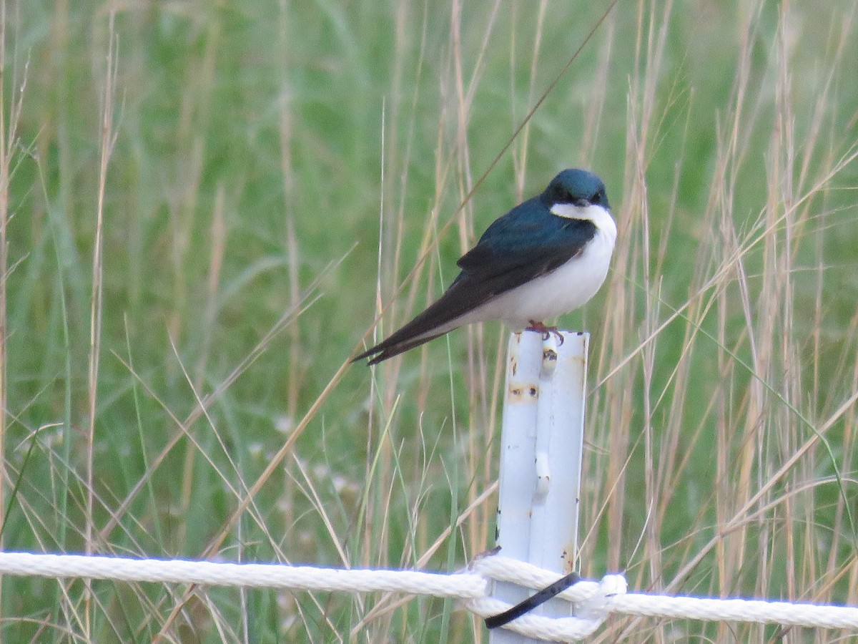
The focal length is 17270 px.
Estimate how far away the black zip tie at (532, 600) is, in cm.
794.3
